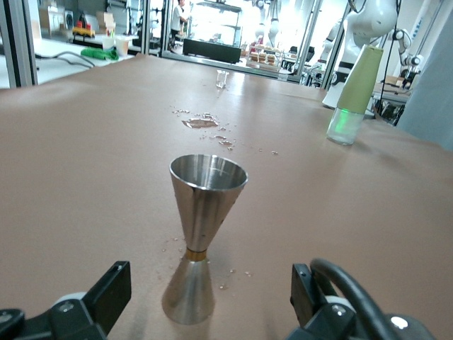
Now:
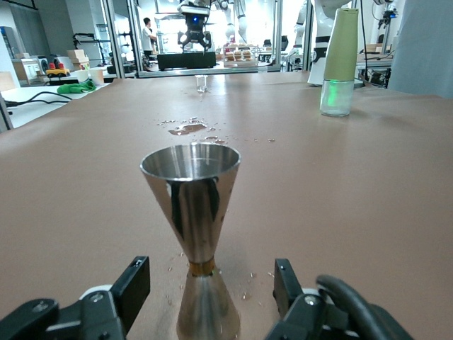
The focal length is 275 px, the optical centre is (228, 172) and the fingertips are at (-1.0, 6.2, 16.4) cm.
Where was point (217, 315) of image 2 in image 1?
[198, 296]
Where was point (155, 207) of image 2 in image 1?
[159, 193]
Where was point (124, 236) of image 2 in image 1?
[129, 212]
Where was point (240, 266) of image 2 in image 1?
[223, 261]
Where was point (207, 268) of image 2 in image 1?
[200, 257]
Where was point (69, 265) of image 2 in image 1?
[75, 228]
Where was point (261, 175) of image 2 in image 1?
[258, 184]
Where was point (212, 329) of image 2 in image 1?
[192, 306]
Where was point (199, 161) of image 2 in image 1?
[214, 171]
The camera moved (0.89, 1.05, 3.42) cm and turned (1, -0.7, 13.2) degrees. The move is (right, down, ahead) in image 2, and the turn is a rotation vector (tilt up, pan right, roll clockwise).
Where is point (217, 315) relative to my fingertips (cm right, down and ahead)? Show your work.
Same point in image 1: (198, 296)
Lens distortion: small
With the camera's turn undone = (198, 296) rotated by (-1, 0.7, -13.2) degrees = (231, 305)
Parallax in x = 231 - 217 = 14 px
Pixels from centre = 231 - 228 = 3 px
Depth = (focal length * move right - pixels from centre * move ahead) / parallax = (275 * 0.89 - 3 * 3.42) / 14 = (244.75 - 10.26) / 14 = 234.49 / 14 = 16.7 cm
Right of the camera = (x - centre x) * depth / focal length = (217 - 228) * 16.7 / 275 = -0.7 cm
Down from the camera = (y - centre y) * depth / focal length = (315 - 172) * 16.7 / 275 = 8.7 cm
From the fingertips = (right, down, depth) - fingertips = (-0.7, 8.7, 16.7) - (-1.0, 6.2, 16.4) = (0.3, 2.5, 0.3) cm
Would closing now pinch that exact spot? no
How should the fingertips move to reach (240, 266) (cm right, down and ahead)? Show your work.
Same point in image 1: (223, 261)
Lens distortion: small
With the camera's turn undone = (223, 261) rotated by (-1, 0.7, -13.2) degrees = (247, 265)
Parallax in x = 247 - 240 = 7 px, too small to triangulate
Depth by eye: about 22.6 cm
Right of the camera = (x - centre x) * depth / focal length = (240 - 228) * 22.6 / 275 = 1.0 cm
Down from the camera = (y - centre y) * depth / focal length = (266 - 172) * 22.6 / 275 = 7.7 cm
From the fingertips = (right, down, depth) - fingertips = (1.0, 7.7, 22.6) - (-1.0, 6.2, 16.4) = (2.0, 1.5, 6.2) cm
Would closing now pinch that exact spot? no
